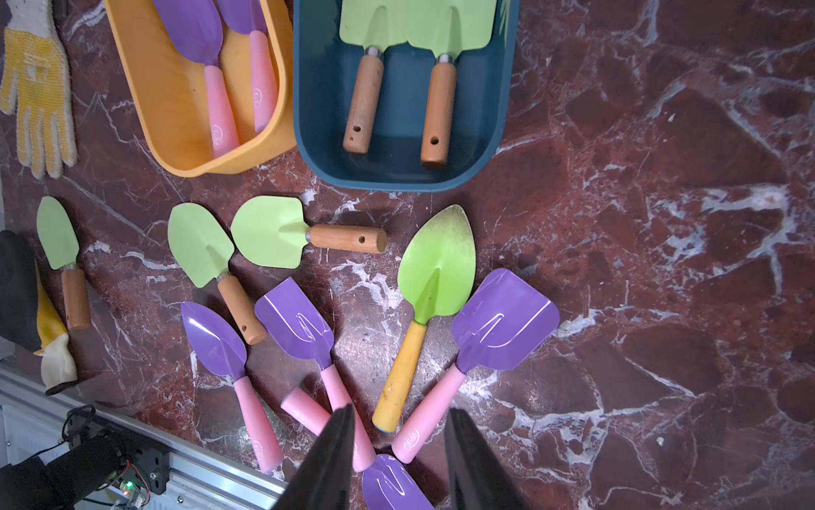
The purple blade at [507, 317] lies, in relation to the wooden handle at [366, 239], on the right side of it in the image.
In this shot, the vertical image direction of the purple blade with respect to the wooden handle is down.
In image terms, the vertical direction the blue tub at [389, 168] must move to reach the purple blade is down.
